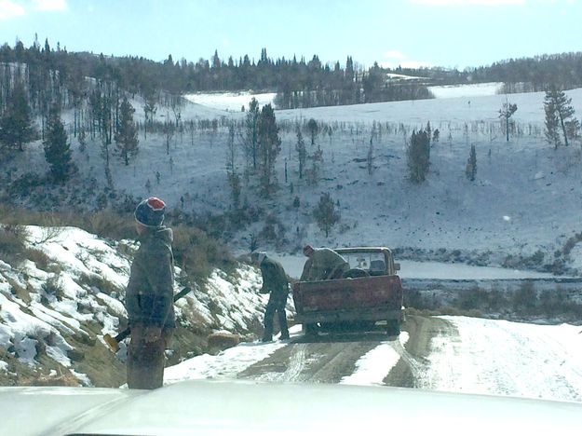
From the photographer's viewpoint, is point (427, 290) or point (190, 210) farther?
point (190, 210)

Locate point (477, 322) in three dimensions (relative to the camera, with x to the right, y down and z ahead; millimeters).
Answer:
(4807, 2704, 19062)

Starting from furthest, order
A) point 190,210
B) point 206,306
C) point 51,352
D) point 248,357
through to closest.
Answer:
point 190,210 > point 206,306 > point 248,357 > point 51,352

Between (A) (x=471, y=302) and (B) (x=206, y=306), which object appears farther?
(A) (x=471, y=302)

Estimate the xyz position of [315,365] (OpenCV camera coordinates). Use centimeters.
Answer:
(35, 216, 1082)

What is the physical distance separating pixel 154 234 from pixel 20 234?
7607 millimetres

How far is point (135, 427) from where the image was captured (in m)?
2.43

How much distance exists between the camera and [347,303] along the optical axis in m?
15.2

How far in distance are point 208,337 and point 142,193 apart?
56.6 m

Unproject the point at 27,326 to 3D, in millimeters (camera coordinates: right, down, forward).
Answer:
(-3532, 1454, 9898)

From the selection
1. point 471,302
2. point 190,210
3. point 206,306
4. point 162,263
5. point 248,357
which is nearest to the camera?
point 162,263

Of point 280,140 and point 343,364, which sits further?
point 280,140

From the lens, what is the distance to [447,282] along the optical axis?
42406 millimetres

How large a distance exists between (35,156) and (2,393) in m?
73.1

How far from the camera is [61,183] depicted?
227 feet

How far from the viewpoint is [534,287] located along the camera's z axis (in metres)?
40.9

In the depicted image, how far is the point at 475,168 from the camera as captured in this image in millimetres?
72250

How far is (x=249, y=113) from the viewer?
78.1 meters

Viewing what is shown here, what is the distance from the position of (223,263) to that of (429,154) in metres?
56.6

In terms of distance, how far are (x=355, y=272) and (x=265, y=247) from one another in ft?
147

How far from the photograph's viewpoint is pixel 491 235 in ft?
205

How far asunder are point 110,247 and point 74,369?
6.94 meters

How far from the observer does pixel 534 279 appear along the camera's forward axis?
46562mm
